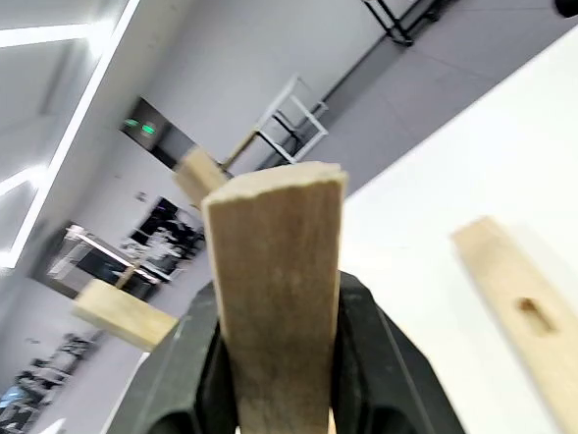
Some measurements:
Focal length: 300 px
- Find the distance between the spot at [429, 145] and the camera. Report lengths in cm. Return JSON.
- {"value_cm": 43.9}
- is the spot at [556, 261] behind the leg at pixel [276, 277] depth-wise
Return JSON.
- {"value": true}
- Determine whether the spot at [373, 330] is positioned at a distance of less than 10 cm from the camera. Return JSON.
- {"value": true}
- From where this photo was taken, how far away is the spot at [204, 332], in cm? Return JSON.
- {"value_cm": 6.1}
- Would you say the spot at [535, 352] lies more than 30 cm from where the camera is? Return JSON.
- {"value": false}
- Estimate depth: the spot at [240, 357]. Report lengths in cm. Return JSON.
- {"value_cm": 6.3}
